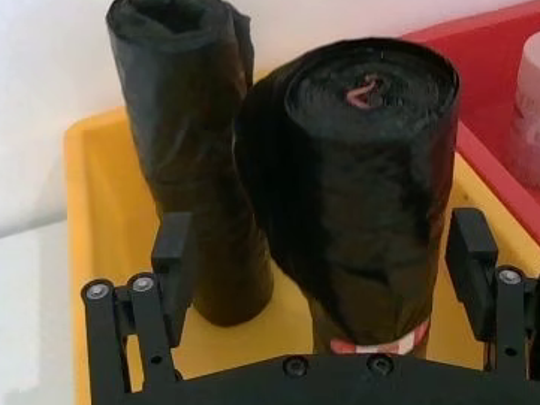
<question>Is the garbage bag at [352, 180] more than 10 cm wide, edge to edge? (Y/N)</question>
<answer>N.</answer>
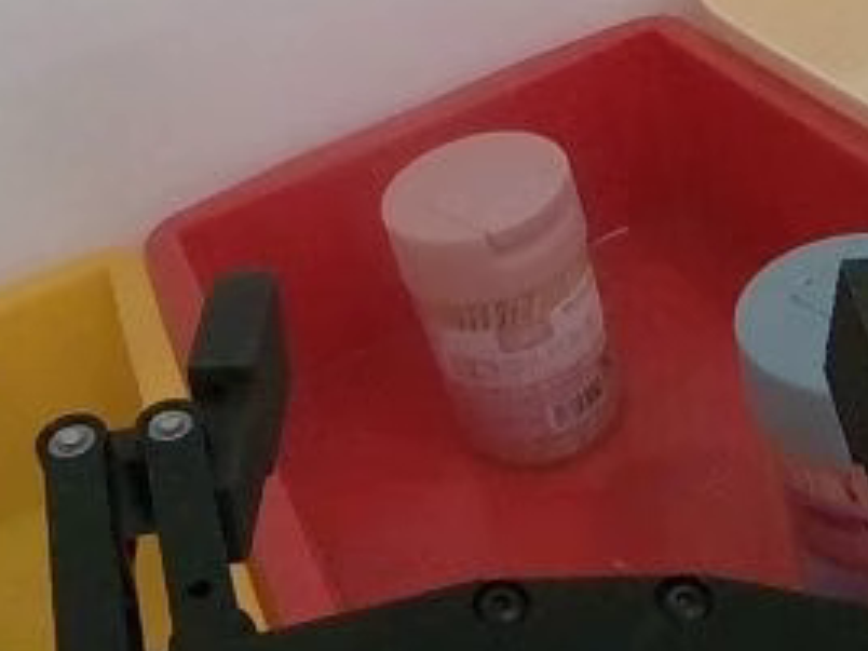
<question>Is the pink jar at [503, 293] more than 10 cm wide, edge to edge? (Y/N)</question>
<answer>N.</answer>
